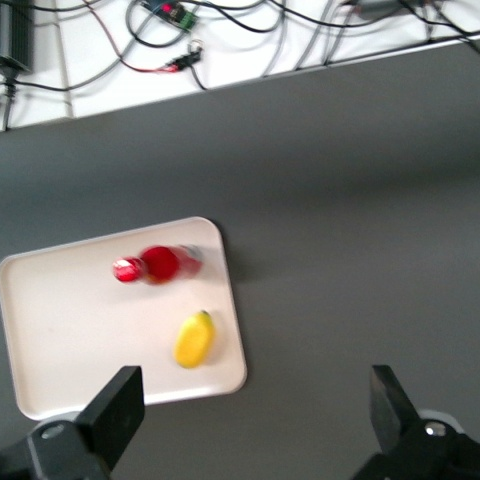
**Check whether the bottle @ <159, 264> measures more than 7 cm from side to side. Reply YES or NO.**
NO

**Tell me the distance from the viewpoint to the bottle @ <159, 264>.**
~48.3 cm

**Tell me the distance from the viewpoint to the tray @ <77, 324>.**
~60.0 cm

